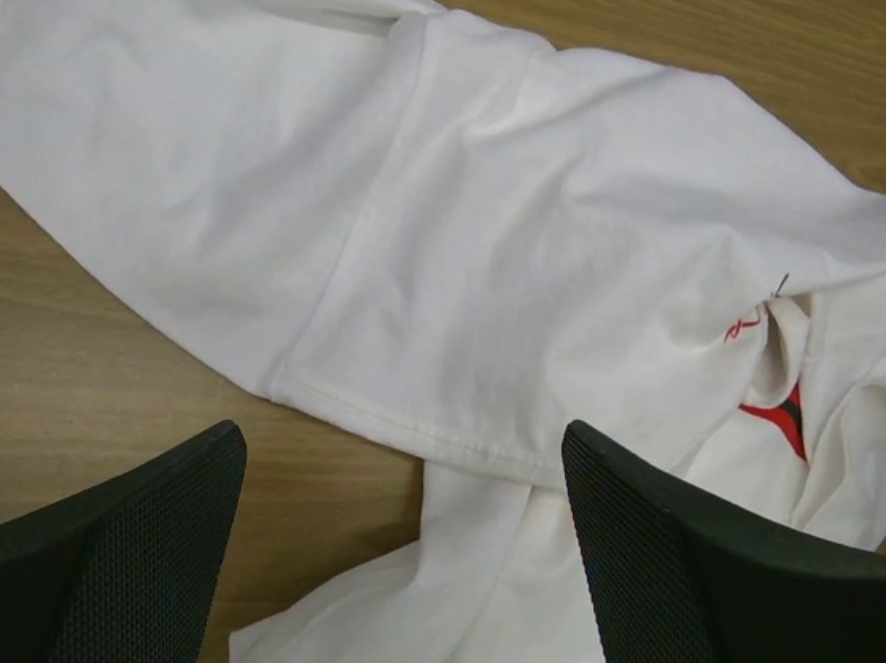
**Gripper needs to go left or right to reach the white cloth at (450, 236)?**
Right

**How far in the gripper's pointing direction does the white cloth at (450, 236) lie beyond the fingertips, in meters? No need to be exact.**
0.13 meters

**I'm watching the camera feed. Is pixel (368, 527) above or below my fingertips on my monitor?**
Below

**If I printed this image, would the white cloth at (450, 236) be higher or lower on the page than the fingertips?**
Higher

